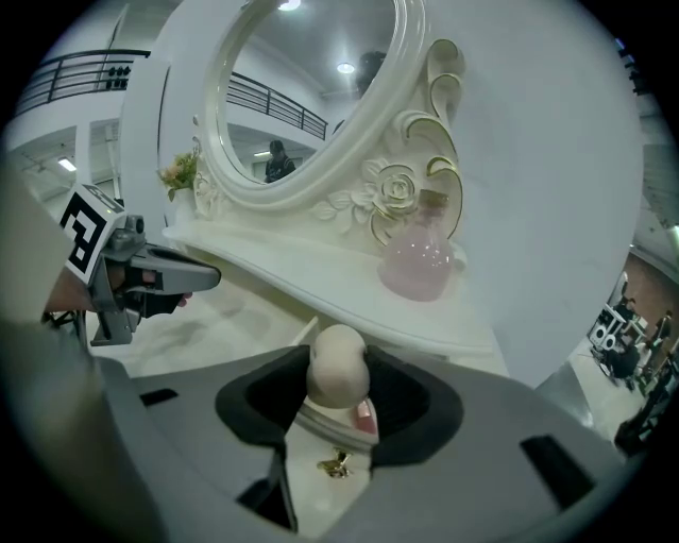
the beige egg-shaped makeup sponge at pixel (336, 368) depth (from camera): 83 mm.
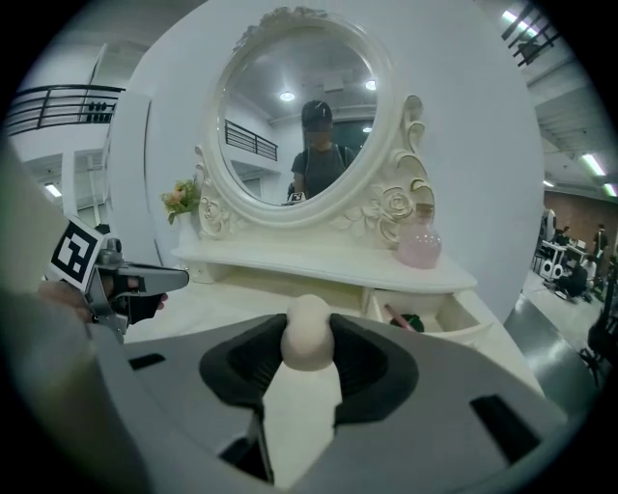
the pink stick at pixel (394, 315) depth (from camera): 202 mm.
